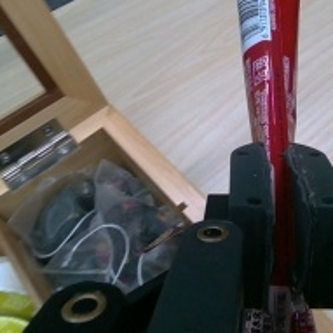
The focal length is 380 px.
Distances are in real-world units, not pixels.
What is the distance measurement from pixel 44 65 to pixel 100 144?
0.048 metres

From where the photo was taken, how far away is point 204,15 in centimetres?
37.3

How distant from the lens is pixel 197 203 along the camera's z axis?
174 mm

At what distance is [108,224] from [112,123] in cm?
5.7

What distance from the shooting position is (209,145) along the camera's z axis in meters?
0.283

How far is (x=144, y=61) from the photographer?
1.158 feet

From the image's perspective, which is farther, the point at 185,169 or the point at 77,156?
the point at 185,169

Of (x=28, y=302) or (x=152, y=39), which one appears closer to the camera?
(x=28, y=302)

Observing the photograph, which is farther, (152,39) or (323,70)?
(152,39)

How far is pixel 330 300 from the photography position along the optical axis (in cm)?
7.7

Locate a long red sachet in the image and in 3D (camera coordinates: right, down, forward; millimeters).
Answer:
(271, 52), at (31, -33, 107)

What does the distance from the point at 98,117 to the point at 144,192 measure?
0.050 m

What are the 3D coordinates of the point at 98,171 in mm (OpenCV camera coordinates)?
(-36, 3, 218)

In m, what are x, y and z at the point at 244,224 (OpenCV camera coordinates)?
(0.016, 0.012, 0.076)

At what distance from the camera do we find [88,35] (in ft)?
1.286

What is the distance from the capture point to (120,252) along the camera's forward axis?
186 mm

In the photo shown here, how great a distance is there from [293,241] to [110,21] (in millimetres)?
361

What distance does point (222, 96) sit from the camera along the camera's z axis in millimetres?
308
